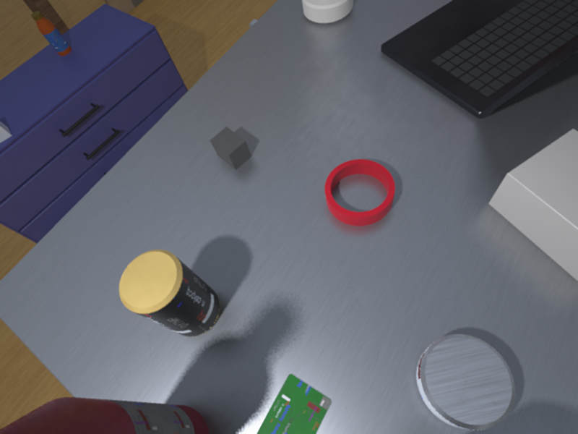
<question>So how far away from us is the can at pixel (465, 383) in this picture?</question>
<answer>34.8 cm</answer>
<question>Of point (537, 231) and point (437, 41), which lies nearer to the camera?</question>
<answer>point (537, 231)</answer>
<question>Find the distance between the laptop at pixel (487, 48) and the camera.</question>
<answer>58.1 cm</answer>
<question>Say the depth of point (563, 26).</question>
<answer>57.8 cm</answer>
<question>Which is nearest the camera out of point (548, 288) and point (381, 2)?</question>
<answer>point (548, 288)</answer>
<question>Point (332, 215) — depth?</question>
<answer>49.7 cm</answer>
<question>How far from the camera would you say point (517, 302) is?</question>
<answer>40.7 cm</answer>
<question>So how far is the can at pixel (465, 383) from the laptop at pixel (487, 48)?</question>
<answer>50.8 cm</answer>
